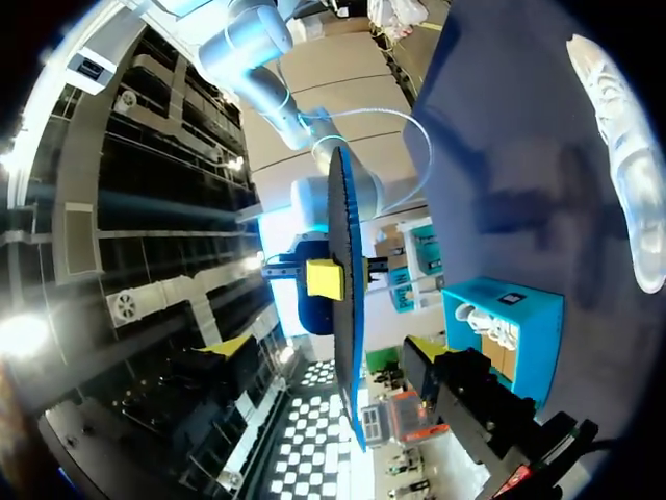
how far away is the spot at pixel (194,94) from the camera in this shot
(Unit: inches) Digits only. 166.4
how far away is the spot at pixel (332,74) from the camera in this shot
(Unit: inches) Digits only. 72.9
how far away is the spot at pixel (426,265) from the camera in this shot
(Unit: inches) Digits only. 71.7
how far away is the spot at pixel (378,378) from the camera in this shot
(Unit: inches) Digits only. 230.4
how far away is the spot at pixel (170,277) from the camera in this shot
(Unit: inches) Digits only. 144.3
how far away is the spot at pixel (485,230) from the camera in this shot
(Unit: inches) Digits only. 19.3
